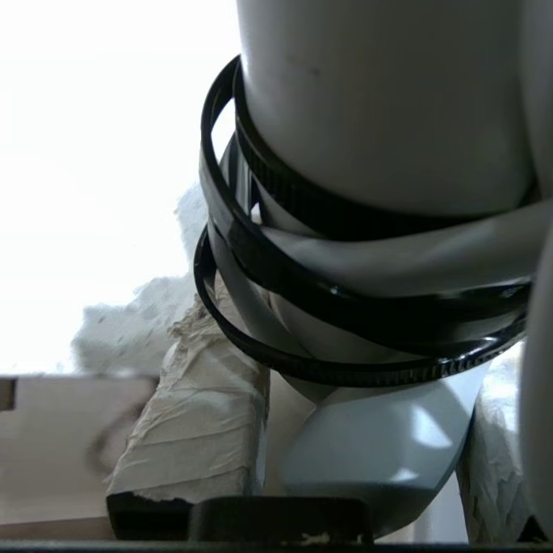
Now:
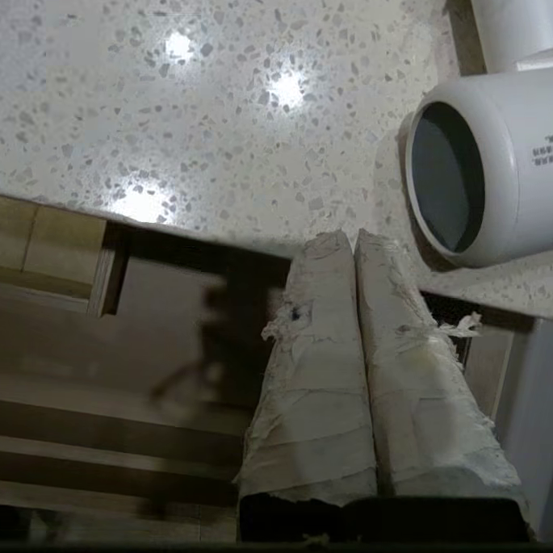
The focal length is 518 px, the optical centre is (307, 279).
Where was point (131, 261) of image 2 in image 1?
hidden
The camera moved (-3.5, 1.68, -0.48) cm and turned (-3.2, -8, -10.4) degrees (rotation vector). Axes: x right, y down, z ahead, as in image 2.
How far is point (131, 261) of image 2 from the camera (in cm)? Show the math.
Match in image 1: hidden, so can't triangulate
Estimated depth ≈ 70.1 cm
